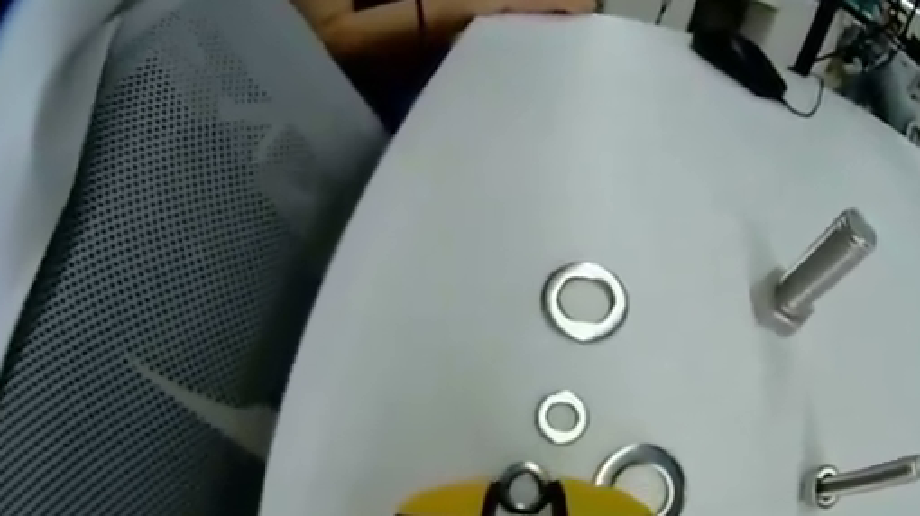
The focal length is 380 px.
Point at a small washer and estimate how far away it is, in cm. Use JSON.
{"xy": [574, 329], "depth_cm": 15.0}
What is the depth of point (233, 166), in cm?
14.2
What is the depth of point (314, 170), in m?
0.19
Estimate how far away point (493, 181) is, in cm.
18.9
